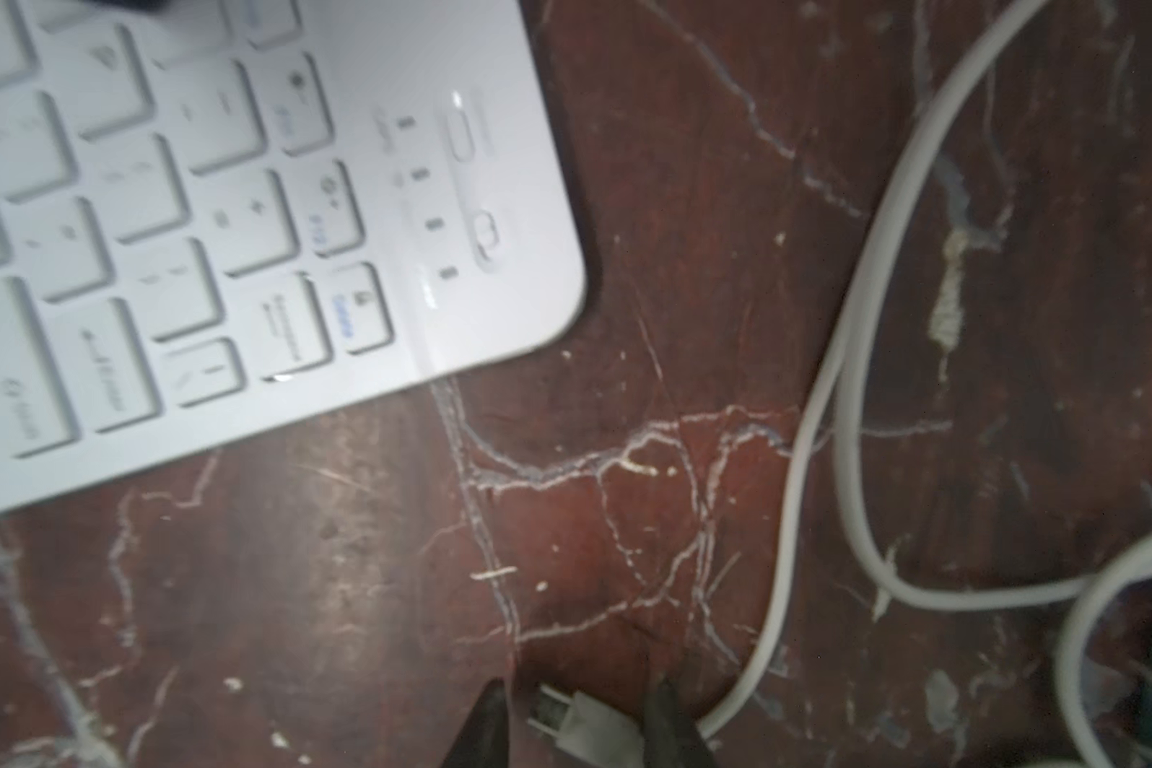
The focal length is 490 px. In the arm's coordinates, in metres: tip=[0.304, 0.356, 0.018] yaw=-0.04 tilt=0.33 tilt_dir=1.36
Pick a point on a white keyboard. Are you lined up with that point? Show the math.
White keyboard: pixel (118, 225)
Where the gripper would land: (575, 681)
Gap right in the image ≈ -0.082 m
Gap up in the image ≈ 0.084 m
Image right, in the arm's axes = (cos(yaw), sin(yaw)) = (cos(-0.04), sin(-0.04)) = (0.999, -0.040)
Image up, in the arm's axes = (-sin(yaw), cos(yaw)) = (0.040, 0.999)
Move = gap right × image right + gap up × image up = -0.082 × (0.999, -0.040) + 0.084 × (0.040, 0.999) = (-0.079, 0.087) m
Goal = tip + move = (0.304, 0.356) + (-0.079, 0.087) = (0.225, 0.443) m
Length of the move = √((-0.079)² + 0.087²) = 0.118 m
Lined up (within 0.02 m)? 0.118 ≥ 0.02, so no
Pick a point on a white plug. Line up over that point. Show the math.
White plug: pixel (587, 731)
Where the gripper would land: (575, 681)
Gap right in the image ≈ 0.002 m
Gap up in the image ≈ -0.010 m
Image right, in the arm's axes = (cos(yaw), sin(yaw)) = (cos(-0.04), sin(-0.04)) = (0.999, -0.040)
Image up, in the arm's axes = (-sin(yaw), cos(yaw)) = (0.040, 0.999)
Move = gap right × image right + gap up × image up = 0.002 × (0.999, -0.040) + (-0.010) × (0.040, 0.999) = (0.002, -0.010) m
Goal = tip + move = (0.304, 0.356) + (0.002, -0.010) = (0.306, 0.346) m
Length of the move = √(0.002² + (-0.010)²) = 0.010 m
Lined up to begin with (within 0.02 m)? 0.010 < 0.02, so yes
